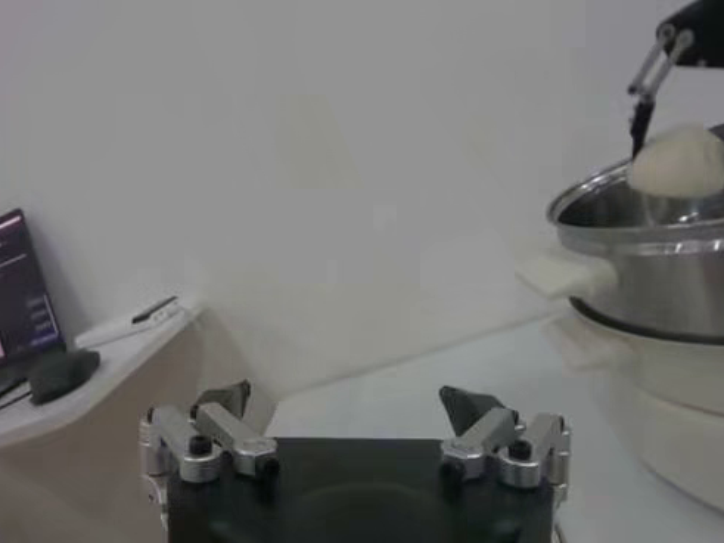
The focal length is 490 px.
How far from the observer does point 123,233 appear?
782 mm

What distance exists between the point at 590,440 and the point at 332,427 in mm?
324

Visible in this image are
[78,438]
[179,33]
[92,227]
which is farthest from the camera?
[78,438]

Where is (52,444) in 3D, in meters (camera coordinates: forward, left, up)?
(0.882, 0.596, -0.333)

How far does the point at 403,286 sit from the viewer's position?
0.752 m

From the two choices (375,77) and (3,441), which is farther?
(375,77)

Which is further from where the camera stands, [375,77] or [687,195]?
[375,77]

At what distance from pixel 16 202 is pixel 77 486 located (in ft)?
1.795

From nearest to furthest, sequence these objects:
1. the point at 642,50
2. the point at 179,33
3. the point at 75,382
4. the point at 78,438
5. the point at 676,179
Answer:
the point at 676,179, the point at 75,382, the point at 642,50, the point at 179,33, the point at 78,438

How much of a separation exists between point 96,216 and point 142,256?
0.102m

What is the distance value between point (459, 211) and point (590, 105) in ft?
0.717

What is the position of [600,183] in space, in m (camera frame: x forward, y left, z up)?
(0.478, -0.225, 0.083)

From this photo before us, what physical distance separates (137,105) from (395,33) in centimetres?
40.7

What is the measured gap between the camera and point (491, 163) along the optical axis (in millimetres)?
706

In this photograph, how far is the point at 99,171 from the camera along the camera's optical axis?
2.513 feet

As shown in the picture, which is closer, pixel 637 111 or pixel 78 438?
pixel 637 111

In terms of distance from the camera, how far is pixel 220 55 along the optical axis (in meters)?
0.712

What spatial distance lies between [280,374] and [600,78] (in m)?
0.633

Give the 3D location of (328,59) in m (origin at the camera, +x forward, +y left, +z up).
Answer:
(0.698, 0.050, 0.302)

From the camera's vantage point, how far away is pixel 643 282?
0.311 m

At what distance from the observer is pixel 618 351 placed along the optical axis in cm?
34.7

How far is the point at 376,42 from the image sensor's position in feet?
2.254

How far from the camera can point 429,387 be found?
2.185ft
